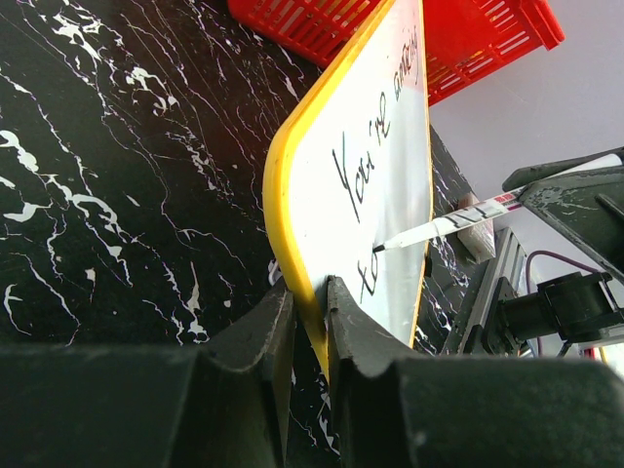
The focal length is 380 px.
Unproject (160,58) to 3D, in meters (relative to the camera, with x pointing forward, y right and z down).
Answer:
(0.326, -0.132, -0.155)

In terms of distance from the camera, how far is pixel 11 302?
0.618ft

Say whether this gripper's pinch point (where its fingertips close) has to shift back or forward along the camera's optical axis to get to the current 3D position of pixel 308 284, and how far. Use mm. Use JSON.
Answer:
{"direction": "back", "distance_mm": 23}

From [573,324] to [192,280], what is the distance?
0.483 metres

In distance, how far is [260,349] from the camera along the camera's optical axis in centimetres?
7.7

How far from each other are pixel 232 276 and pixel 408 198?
0.154 meters

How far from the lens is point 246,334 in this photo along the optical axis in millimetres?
87

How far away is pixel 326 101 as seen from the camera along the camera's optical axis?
0.460 feet

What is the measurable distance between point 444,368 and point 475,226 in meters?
0.607

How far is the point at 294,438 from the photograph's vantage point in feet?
0.861

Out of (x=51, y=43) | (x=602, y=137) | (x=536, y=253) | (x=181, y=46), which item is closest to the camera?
(x=51, y=43)

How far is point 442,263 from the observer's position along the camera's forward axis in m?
0.530

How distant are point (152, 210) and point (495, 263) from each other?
596 mm

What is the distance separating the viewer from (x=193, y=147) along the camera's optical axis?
310 mm

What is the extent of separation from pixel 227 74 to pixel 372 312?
0.290 metres

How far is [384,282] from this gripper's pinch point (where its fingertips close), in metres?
0.101

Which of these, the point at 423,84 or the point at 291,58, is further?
the point at 291,58

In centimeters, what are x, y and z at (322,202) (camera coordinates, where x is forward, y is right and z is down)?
(13.8, 0.3, -1.3)

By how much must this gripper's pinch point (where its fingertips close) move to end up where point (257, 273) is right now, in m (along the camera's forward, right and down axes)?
(0.152, -0.042, 0.009)

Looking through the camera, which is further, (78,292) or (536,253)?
(536,253)

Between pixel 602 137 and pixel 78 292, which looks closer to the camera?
pixel 78 292

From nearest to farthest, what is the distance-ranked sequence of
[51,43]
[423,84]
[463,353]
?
[51,43]
[423,84]
[463,353]

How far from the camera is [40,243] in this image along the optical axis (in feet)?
0.681

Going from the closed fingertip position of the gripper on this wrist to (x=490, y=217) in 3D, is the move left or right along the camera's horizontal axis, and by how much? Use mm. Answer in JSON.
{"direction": "right", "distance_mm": 94}

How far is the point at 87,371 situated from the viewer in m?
0.032

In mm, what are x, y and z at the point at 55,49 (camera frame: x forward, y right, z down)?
(262, -180, -131)

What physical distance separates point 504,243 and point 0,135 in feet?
2.527
